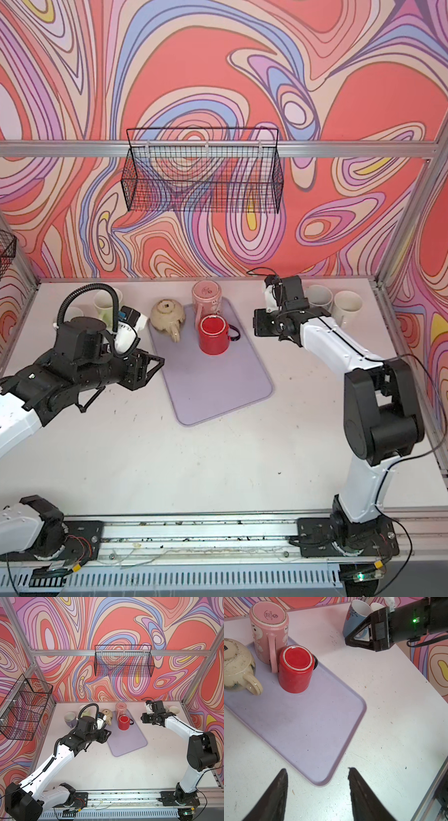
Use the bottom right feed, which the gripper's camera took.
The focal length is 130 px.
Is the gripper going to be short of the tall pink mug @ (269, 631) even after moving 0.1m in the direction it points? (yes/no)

Yes.

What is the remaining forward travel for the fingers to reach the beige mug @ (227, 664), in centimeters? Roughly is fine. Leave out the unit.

20

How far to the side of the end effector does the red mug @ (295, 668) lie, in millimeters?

left: 48

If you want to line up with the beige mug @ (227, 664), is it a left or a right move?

left

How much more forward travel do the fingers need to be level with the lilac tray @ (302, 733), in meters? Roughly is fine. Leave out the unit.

0.20

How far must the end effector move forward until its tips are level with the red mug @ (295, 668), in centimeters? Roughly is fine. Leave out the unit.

23

